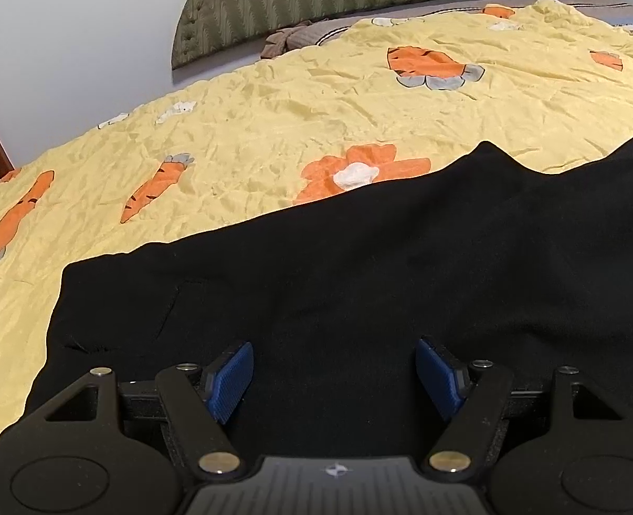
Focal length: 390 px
1. If you measured straight from point column 148, row 40 to the yellow carrot-print quilt @ column 261, row 124 with a ruler, what would you get?
[A] 66.9 inches
[B] 40.1 inches
B
2. Is it point column 105, row 111 or the yellow carrot-print quilt @ column 261, row 124 that's closer to the camera?
[A] point column 105, row 111
[B] the yellow carrot-print quilt @ column 261, row 124
B
3. What is the distance between the camera and point column 558, row 94?
[A] 12.4 inches
[B] 6.8 inches
[C] 3.7 inches
A
